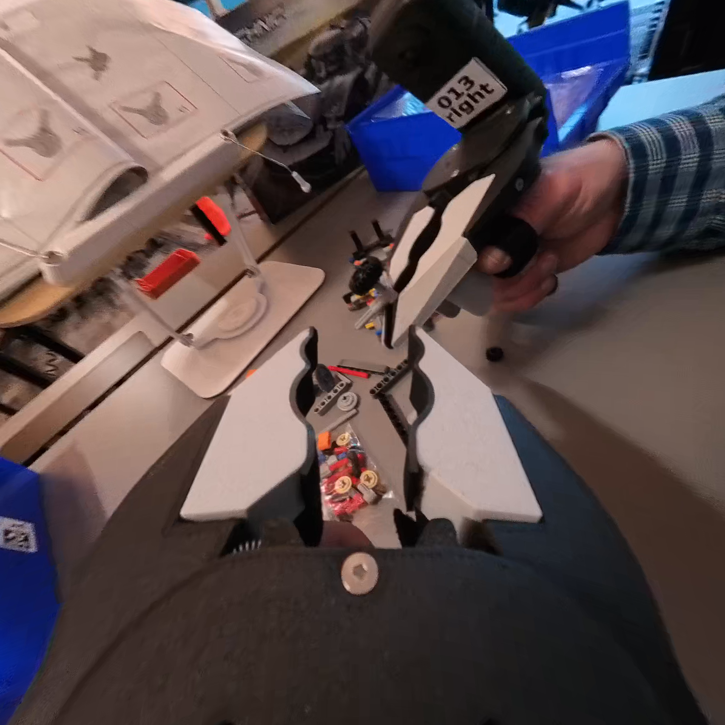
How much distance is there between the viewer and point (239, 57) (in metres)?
0.35

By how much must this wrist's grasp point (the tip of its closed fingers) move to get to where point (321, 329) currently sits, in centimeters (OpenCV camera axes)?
(-4.8, -2.3, 20.1)

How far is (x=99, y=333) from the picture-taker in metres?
2.60

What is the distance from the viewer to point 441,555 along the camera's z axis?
0.05 meters

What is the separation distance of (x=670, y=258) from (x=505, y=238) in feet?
0.64

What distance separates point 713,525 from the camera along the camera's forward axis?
0.497 ft

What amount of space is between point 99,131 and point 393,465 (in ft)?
1.21

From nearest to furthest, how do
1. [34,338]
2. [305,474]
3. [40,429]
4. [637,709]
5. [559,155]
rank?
[637,709] < [305,474] < [559,155] < [40,429] < [34,338]

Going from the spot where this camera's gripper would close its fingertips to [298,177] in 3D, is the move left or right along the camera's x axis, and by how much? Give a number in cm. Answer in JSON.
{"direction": "left", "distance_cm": 7.2}

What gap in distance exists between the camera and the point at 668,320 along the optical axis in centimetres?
21.8

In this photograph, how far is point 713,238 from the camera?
22.5 cm

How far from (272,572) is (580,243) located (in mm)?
257

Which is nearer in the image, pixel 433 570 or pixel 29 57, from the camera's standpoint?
pixel 433 570

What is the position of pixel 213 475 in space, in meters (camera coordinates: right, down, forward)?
(-0.034, 0.026, 0.069)

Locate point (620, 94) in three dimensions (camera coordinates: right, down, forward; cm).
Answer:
(36.1, -37.6, 42.6)

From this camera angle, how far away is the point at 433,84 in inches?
7.06

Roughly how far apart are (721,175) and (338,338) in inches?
12.02

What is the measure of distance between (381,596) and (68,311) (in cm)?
450.5

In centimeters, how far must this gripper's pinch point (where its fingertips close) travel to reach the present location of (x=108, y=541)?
11.7

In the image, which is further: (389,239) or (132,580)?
(389,239)

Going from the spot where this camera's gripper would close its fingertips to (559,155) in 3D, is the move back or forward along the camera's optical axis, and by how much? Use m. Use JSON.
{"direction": "forward", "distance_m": 0.038}

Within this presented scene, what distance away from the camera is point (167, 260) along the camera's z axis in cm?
225.5

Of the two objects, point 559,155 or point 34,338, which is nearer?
point 559,155

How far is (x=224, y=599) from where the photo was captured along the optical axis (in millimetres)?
46

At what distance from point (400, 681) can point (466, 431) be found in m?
0.05

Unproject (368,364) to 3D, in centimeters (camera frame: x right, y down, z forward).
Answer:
(0.6, 0.2, 28.5)

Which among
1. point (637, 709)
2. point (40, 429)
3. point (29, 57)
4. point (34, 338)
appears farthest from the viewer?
point (34, 338)
